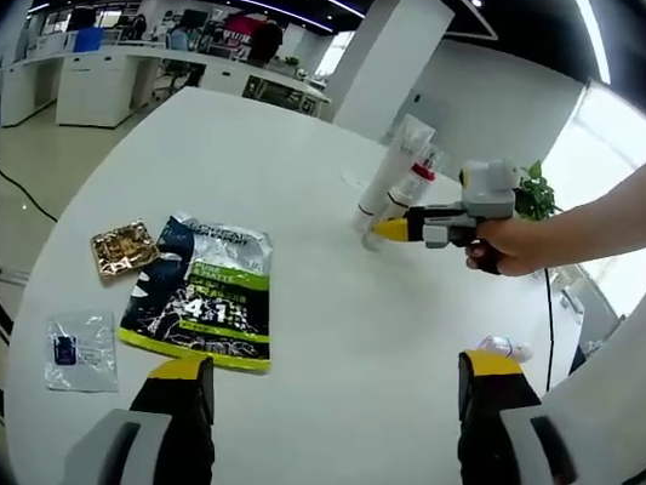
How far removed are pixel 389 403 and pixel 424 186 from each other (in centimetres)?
28.4

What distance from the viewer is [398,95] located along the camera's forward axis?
2439 mm

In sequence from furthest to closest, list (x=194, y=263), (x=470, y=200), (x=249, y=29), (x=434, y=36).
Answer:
1. (x=249, y=29)
2. (x=434, y=36)
3. (x=470, y=200)
4. (x=194, y=263)

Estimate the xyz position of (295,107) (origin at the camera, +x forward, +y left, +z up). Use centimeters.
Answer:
(310.8, 39.0, 182.0)

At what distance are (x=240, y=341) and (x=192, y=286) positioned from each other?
0.062 metres

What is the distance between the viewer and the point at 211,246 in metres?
0.234

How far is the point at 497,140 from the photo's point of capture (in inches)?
83.68

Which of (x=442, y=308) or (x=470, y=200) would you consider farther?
(x=442, y=308)

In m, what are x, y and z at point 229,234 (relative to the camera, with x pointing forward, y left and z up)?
(0.258, 0.099, 0.008)

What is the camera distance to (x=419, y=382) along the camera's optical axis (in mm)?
210

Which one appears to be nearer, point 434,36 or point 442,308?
point 442,308

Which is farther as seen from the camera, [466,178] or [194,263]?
[466,178]

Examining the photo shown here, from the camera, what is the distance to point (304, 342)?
0.202 m

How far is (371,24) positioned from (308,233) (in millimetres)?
2969

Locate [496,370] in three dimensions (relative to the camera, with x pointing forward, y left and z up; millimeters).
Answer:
(75, -68, -51)

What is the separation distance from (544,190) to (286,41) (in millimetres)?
5998

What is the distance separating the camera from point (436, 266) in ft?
1.351

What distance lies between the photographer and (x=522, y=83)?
1754mm

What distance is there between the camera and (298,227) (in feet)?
1.072

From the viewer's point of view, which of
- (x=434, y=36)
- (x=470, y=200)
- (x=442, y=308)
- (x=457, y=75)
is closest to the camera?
(x=470, y=200)

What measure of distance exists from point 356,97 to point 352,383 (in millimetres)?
2755

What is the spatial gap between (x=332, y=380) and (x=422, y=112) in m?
3.609

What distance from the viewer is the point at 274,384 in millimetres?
162
